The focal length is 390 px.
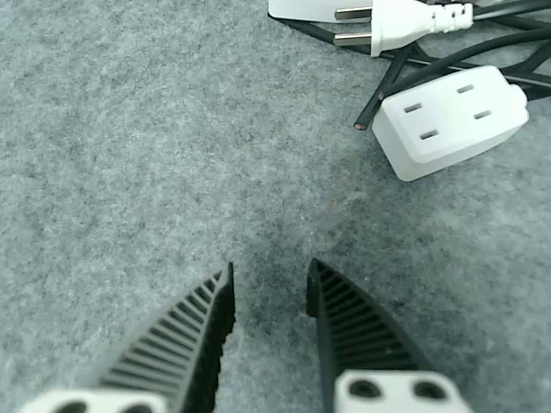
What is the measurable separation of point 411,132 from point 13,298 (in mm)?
176

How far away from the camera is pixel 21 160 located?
0.18 meters

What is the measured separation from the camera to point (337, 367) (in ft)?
0.28

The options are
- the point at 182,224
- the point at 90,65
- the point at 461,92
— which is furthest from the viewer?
the point at 90,65

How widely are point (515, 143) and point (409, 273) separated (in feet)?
0.23

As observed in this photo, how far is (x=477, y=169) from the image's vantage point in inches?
6.20

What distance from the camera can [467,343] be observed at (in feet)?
0.46

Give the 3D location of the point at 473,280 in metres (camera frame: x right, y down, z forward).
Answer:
(0.074, 0.027, 0.145)

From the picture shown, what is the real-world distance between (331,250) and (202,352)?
0.261ft

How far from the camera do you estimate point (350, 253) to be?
0.505 feet

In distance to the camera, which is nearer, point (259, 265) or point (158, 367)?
point (158, 367)

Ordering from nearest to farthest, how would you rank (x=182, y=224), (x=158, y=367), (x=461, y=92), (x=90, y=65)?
(x=158, y=367)
(x=461, y=92)
(x=182, y=224)
(x=90, y=65)

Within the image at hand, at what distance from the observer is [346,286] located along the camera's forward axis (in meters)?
0.12

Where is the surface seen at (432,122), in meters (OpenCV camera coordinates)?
(0.057, -0.031, 0.141)

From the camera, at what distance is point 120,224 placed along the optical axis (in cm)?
16.9

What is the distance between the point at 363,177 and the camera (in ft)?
0.53

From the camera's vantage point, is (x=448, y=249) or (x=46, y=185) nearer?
(x=448, y=249)

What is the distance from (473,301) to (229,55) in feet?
0.49

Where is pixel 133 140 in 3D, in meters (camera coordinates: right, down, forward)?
(-0.065, -0.031, 0.180)

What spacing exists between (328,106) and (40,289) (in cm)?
14.8

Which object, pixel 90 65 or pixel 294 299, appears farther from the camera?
pixel 90 65

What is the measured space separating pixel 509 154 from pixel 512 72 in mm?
34

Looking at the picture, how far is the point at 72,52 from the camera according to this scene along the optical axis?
0.654 feet
